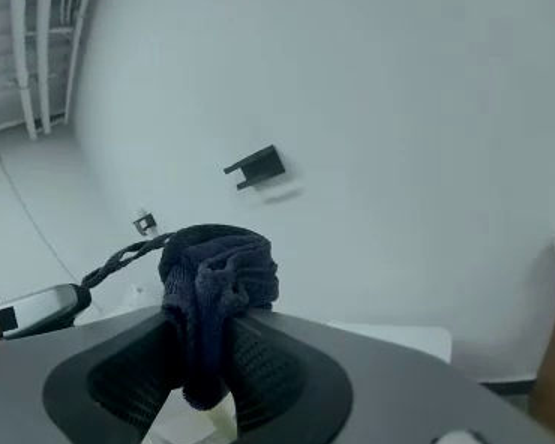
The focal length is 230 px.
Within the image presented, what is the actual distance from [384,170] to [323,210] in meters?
0.227

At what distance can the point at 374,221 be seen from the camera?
680 millimetres

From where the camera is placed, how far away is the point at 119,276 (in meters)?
2.078

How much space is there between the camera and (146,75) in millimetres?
841

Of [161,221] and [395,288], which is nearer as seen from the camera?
[395,288]

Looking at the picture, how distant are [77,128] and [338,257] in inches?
106.19

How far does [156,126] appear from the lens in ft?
3.212

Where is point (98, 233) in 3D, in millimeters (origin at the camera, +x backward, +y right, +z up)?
(-1989, -1950, -183)

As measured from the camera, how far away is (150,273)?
1.945 m

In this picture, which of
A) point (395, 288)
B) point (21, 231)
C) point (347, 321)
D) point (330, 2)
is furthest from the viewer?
point (21, 231)

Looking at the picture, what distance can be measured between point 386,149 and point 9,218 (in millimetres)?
3017

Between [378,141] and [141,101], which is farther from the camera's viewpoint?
[141,101]

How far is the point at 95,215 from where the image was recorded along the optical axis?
1.983 metres

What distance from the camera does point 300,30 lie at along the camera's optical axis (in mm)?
503

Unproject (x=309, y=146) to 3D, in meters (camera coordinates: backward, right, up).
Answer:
(-0.670, 0.102, 0.220)

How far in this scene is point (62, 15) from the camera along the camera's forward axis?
0.665 m

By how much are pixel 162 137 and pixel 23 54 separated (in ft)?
4.389

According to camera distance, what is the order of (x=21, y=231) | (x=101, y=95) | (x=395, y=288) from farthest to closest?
(x=21, y=231), (x=101, y=95), (x=395, y=288)

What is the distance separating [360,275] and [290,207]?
0.327m

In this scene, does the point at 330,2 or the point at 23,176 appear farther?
the point at 23,176

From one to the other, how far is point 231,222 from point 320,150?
0.524 m

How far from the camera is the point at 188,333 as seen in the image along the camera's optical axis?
3.56 inches

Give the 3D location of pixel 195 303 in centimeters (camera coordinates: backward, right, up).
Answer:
(-9.4, -3.4, -3.7)
